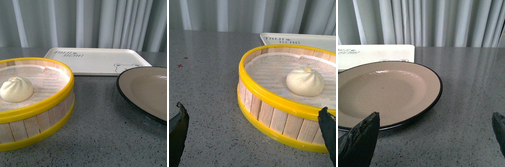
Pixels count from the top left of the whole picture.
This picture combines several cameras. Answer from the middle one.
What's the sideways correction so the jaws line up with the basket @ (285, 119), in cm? 4.7 right
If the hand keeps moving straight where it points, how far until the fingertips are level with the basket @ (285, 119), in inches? 2.4
